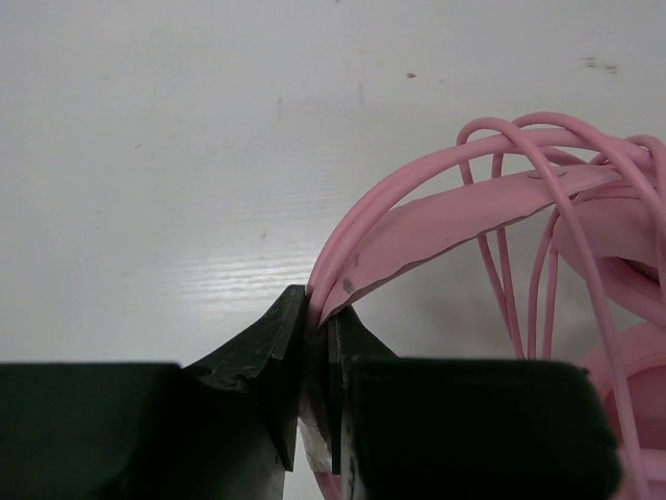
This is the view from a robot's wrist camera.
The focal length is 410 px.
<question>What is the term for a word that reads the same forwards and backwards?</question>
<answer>Such a word is called a palindrome.</answer>
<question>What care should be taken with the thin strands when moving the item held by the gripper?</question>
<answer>Avoid snagging or pulling them.</answer>
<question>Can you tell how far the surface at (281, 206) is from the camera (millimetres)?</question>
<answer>approximately 315 mm</answer>
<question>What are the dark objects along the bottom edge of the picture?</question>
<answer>The jaws of a gripper.</answer>
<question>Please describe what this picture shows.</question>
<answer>Dark gripper jaws hold a pink, curved object with a flat band and thin looping strands above a pale, slightly marked surface.</answer>
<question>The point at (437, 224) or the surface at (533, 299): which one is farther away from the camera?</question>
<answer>the surface at (533, 299)</answer>
